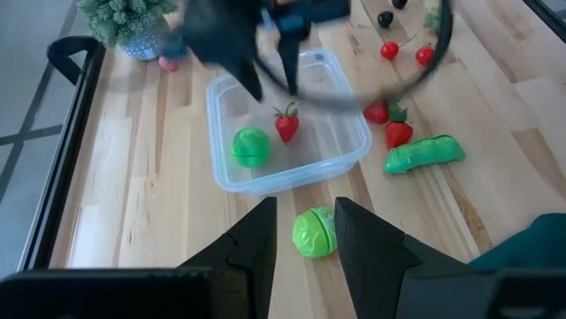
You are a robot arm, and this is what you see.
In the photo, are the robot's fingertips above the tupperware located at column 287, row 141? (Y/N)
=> N.
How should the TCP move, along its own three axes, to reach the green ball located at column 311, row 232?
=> Right 1.6 cm, down 11.1 cm, forward 15.3 cm.
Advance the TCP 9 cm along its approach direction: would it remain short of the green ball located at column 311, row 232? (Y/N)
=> Y.
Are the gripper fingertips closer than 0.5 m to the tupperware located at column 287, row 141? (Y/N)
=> Y.
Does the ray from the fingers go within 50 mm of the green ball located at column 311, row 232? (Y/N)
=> N.
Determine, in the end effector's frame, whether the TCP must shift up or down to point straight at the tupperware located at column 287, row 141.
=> Down.
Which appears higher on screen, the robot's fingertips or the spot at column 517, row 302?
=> The robot's fingertips.
